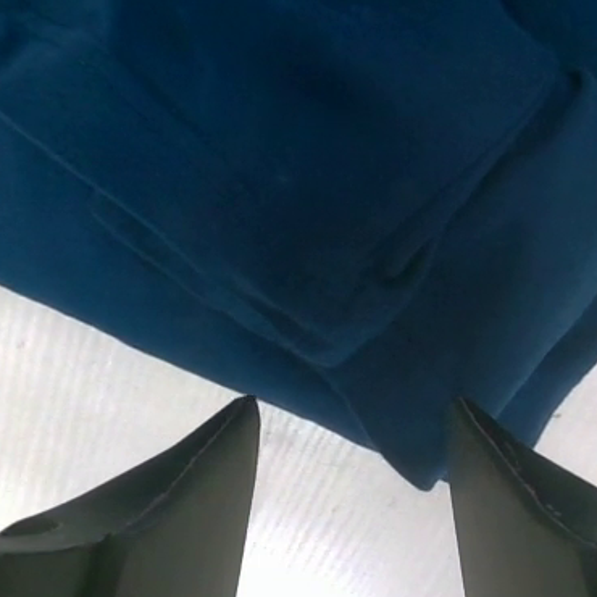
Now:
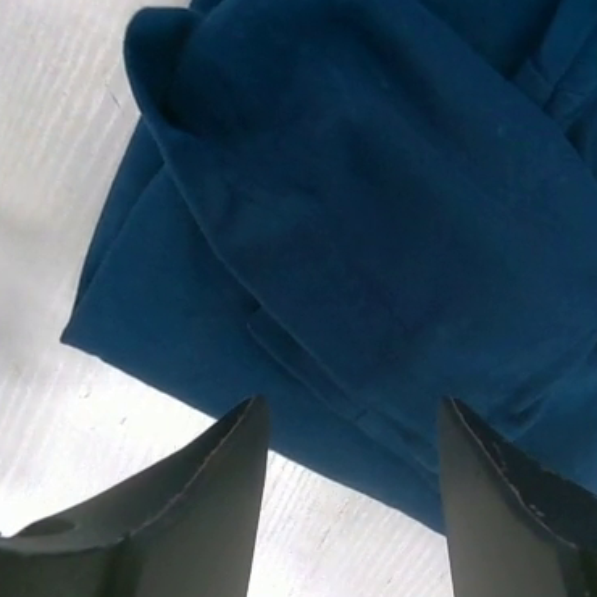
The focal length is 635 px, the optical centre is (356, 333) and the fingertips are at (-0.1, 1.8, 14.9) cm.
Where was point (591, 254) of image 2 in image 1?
[474, 73]
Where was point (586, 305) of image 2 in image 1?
[465, 133]
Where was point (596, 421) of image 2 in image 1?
[502, 282]
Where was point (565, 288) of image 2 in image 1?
[439, 115]
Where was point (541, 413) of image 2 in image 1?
[426, 273]
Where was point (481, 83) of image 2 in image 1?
out of view
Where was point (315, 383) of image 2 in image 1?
[175, 269]
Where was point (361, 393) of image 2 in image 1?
[212, 269]
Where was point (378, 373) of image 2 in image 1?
[228, 244]
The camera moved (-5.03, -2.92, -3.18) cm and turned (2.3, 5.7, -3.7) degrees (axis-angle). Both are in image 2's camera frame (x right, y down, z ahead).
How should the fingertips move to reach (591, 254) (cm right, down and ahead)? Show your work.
In image 1: (474, 73)
Lens distortion: small
With the camera's turn undone = (474, 73) rotated by (-2.3, -5.7, 3.7) degrees = (424, 112)
Disparity in x = 424 - 591 = -167 px
Pixels from centre = 424 - 356 = 68 px
Depth = (focal length × move right - pixels from centre × move ahead) / disparity = (635 × (-5.03) - 68 × (-3.18)) / (-167) = (-3194.05 - (-216.24)) / (-167) = -2977.81 / (-167) = 17.8 cm
Right of the camera = (x - centre x) × depth / focal length = (591 - 356) × 17.8 / 635 = 6.6 cm
Down from the camera = (y - centre y) × depth / focal length = (254 - 333) × 17.8 / 635 = -2.2 cm
Offset = (right, down, depth) - fingertips = (6.6, -2.2, 17.8) - (-0.1, 1.8, 14.9) = (6.7, -4.0, 2.9) cm
Between the fingers? no
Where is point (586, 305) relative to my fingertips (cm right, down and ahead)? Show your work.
In image 1: (465, 133)
Lens distortion: small
With the camera's turn undone = (465, 133) rotated by (-2.3, -5.7, 3.7) degrees = (412, 168)
Disparity in x = 412 - 586 = -174 px
Pixels from centre = 412 - 356 = 56 px
Depth = (focal length × move right - pixels from centre × move ahead) / disparity = (635 × (-5.03) - 56 × (-3.18)) / (-174) = (-3194.05 - (-178.08)) / (-174) = -3015.97 / (-174) = 17.3 cm
Right of the camera = (x - centre x) × depth / focal length = (586 - 356) × 17.3 / 635 = 6.3 cm
Down from the camera = (y - centre y) × depth / focal length = (305 - 333) × 17.3 / 635 = -0.8 cm
Offset = (right, down, depth) - fingertips = (6.3, -0.8, 17.3) - (-0.1, 1.8, 14.9) = (6.4, -2.6, 2.4) cm
Between the fingers? no
